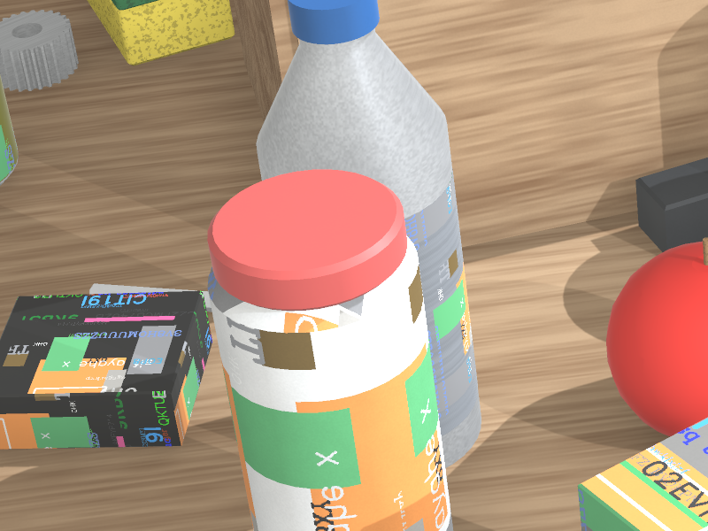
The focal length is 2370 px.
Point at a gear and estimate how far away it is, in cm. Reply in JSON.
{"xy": [36, 50], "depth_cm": 114.7}
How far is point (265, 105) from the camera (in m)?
1.07
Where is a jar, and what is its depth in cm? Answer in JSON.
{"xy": [327, 356], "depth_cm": 73.6}
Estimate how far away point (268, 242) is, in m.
0.74
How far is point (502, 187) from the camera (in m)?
0.98
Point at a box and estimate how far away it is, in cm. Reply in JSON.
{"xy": [102, 369], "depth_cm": 90.6}
